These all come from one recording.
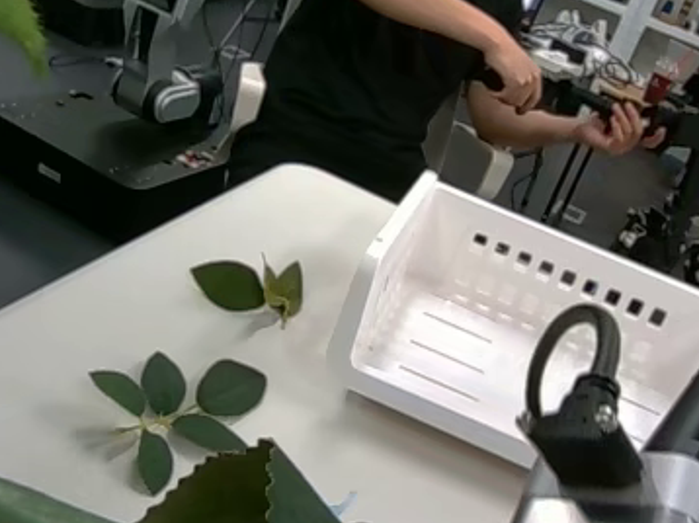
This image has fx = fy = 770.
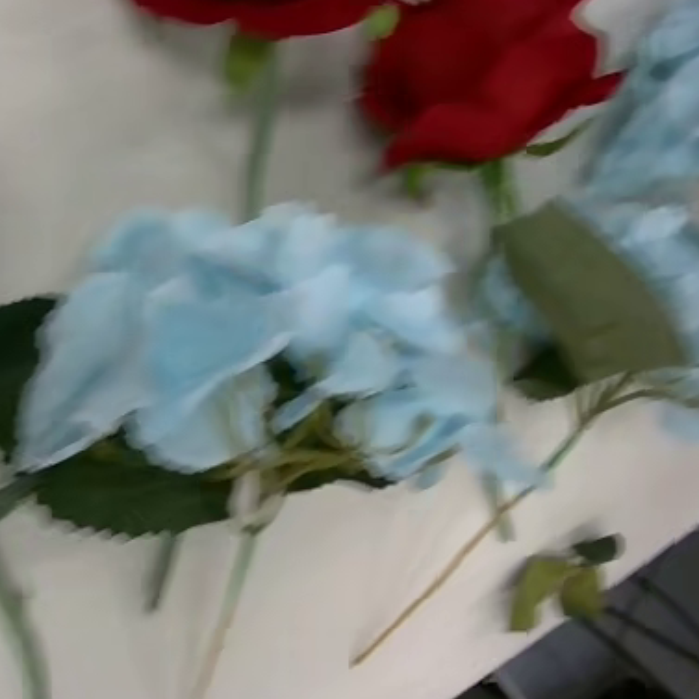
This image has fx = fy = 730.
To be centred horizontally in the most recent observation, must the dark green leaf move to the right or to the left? left
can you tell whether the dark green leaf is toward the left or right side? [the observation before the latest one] left
